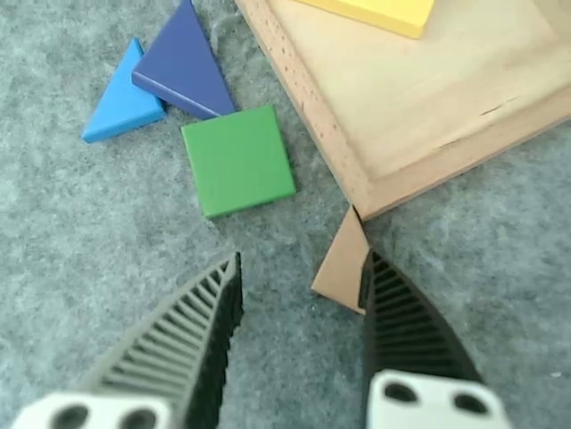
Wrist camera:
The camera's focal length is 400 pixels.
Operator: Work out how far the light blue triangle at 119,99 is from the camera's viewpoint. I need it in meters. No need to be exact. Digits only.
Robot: 0.15
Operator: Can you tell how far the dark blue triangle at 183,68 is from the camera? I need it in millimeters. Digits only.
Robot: 145
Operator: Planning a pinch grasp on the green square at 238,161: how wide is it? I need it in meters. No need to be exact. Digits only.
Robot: 0.03
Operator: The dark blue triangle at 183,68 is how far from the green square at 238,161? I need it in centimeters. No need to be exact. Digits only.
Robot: 4
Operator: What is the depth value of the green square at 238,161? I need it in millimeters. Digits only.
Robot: 131
